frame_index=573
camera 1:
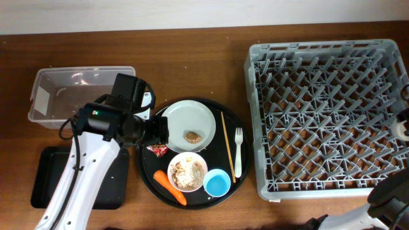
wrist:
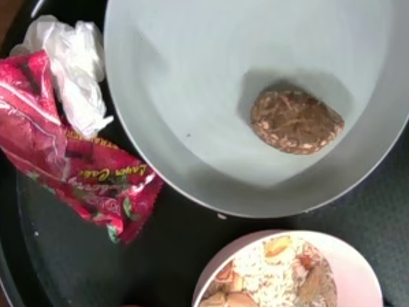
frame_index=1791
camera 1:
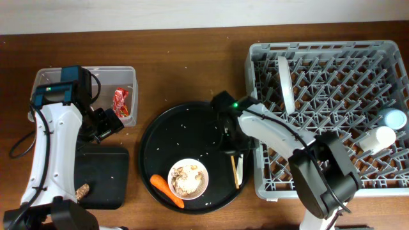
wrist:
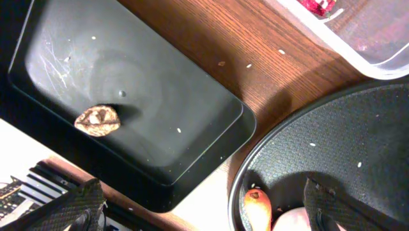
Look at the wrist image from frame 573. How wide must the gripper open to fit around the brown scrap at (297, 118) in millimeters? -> 49 mm.
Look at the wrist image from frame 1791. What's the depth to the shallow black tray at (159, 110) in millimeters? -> 249 mm.
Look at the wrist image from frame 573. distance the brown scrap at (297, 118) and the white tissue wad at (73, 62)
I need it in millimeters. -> 122 mm.
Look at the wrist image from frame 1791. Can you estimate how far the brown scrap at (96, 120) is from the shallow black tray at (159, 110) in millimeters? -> 71 mm.
